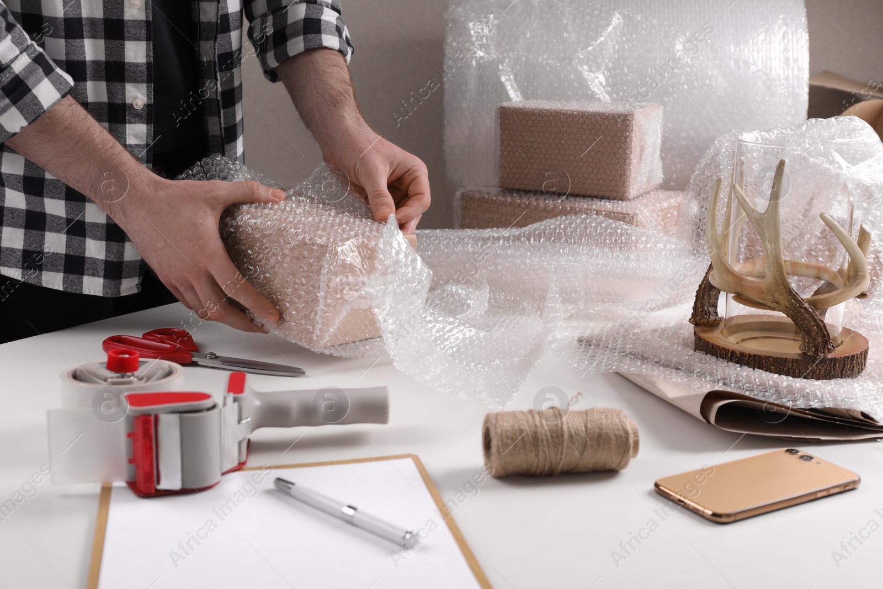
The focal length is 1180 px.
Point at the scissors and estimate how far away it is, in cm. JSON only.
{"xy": [192, 353], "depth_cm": 102.3}
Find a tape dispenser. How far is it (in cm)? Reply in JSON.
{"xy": [187, 431], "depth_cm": 80.5}
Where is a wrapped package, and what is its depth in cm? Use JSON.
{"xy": [307, 257], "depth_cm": 99.2}
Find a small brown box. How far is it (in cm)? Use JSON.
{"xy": [560, 206], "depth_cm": 138.9}
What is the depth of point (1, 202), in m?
1.16
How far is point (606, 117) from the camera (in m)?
1.35
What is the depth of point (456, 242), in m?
1.26
